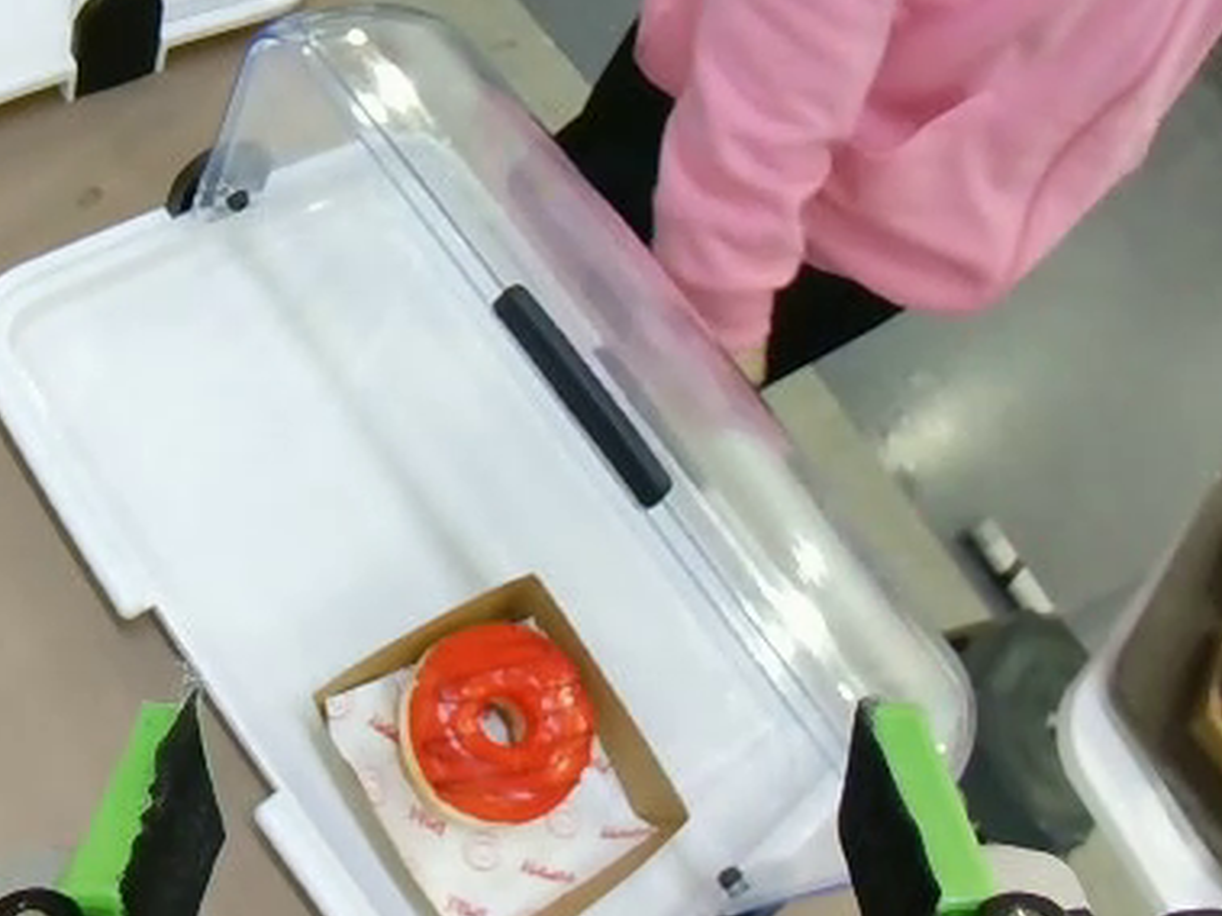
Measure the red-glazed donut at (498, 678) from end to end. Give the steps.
Actual size ~ 9.0 cm
Edges: (496, 624), (496, 820)
Apparent size = 820 - 624 = 196 px
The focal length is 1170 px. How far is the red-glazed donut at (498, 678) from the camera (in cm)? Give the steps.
Distance from the camera = focal length * actual size / apparent size = 1170 * 9.0 / 196 = 53.7 cm
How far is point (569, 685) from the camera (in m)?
0.53
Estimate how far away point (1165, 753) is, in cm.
73.0
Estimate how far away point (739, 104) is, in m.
0.53
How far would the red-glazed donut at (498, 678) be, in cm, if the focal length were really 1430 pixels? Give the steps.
Distance from the camera = focal length * actual size / apparent size = 1430 * 9.0 / 196 = 65.7 cm
